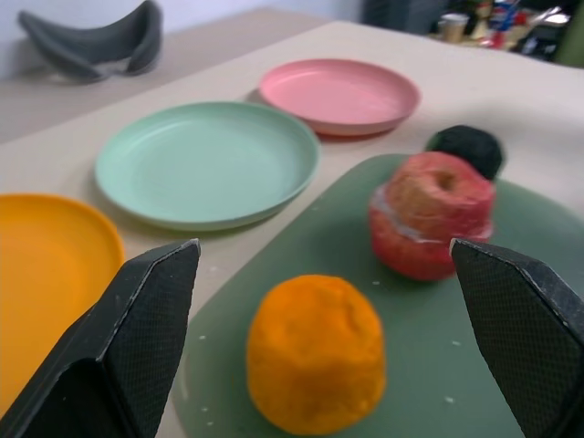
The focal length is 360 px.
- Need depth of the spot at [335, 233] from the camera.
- 27 centimetres
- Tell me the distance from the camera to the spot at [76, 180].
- 32 centimetres
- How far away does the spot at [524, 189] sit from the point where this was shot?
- 32 centimetres
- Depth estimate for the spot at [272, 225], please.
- 28 centimetres
